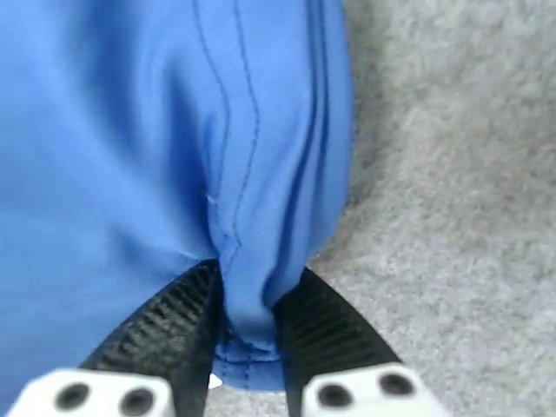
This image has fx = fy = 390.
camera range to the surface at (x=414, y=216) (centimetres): 10.5
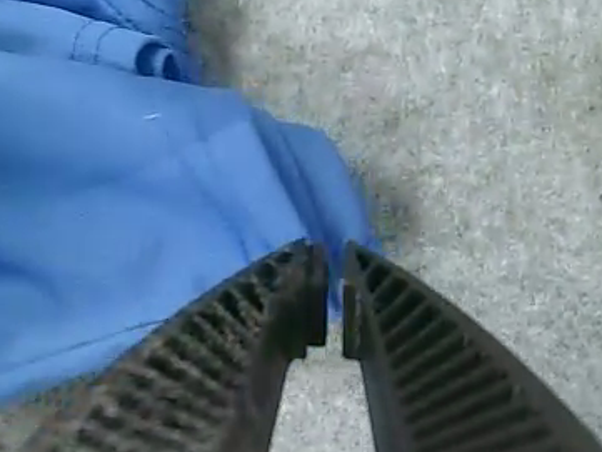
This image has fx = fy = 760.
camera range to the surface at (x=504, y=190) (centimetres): 20.2
